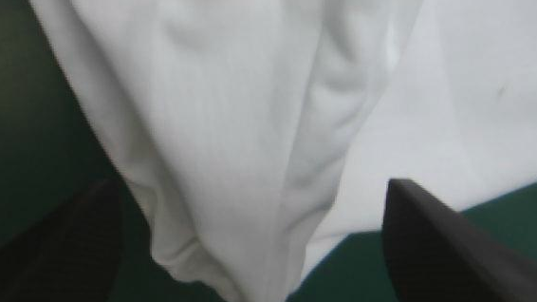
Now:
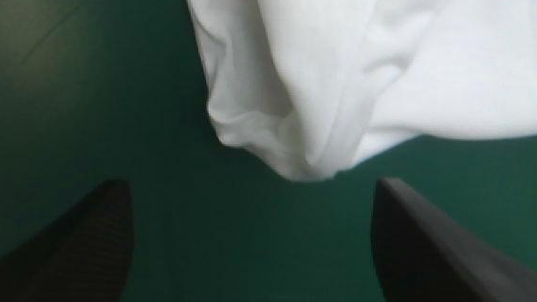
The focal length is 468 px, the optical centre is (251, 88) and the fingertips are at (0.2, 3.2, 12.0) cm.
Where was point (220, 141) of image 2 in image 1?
[171, 279]
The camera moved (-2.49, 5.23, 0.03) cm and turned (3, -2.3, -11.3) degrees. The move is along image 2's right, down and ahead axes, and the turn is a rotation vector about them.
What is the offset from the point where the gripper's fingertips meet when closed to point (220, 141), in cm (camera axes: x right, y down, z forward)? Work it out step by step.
In image 1: (171, 279)
Lens distortion: small
With the camera's turn undone = (171, 279) rotated by (-3, 2.3, 11.3) degrees = (150, 288)
Shift in y = 288 − 141 = 147 px
Pixels from centre = 288 − 88 = 200 px
Depth = (focal length × move down − pixels from centre × move ahead) ÷ shift = (468 × 5.23 − 200 × 0.03) ÷ 147 = (2447.64 − 6) ÷ 147 = 2441.64 ÷ 147 = 16.6 cm
Right of the camera = (x − centre x) × depth ÷ focal length = (220 − 251) × 16.6 ÷ 468 = -1.1 cm
Down from the camera = (y − centre y) × depth ÷ focal length = (141 − 88) × 16.6 ÷ 468 = 1.9 cm
Offset = (right, down, depth) − fingertips = (-1.1, 1.9, 16.6) − (0.2, 3.2, 12.0) = (-1.3, -1.3, 4.6) cm
Between the fingers? no
